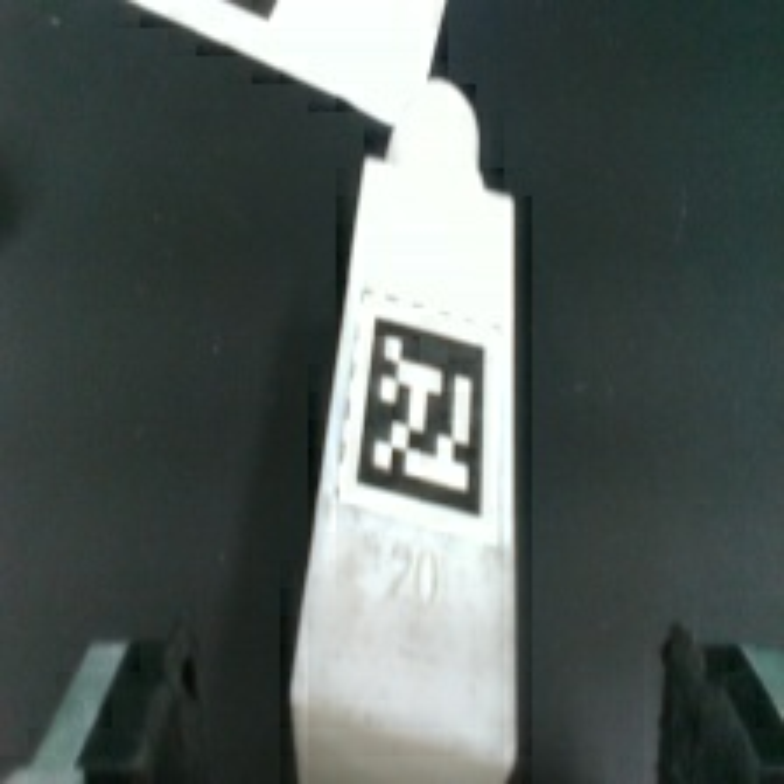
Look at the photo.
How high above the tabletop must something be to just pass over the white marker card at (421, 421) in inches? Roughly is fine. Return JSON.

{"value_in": 1}

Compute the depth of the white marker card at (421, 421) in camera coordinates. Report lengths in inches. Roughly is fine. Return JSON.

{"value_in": 4}

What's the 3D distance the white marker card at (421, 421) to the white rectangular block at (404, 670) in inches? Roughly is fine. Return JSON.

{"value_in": 1}

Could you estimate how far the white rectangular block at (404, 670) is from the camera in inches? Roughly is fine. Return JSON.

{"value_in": 3}

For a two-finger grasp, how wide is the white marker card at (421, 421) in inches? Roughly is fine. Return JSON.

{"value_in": 1}

